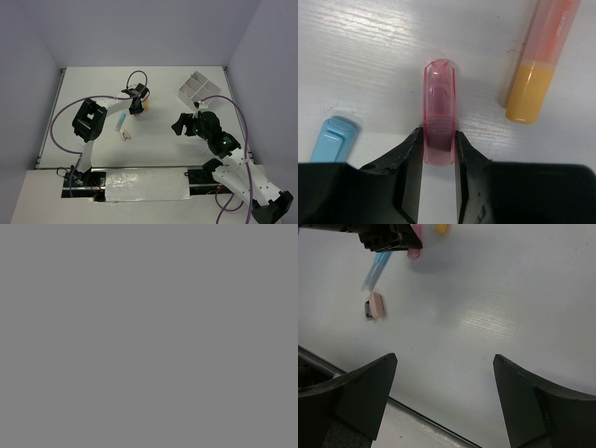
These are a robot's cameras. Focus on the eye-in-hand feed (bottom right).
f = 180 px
the blue pen at (x=375, y=270) depth estimate	0.41 m
the blue pen at (x=375, y=270) L/R	left
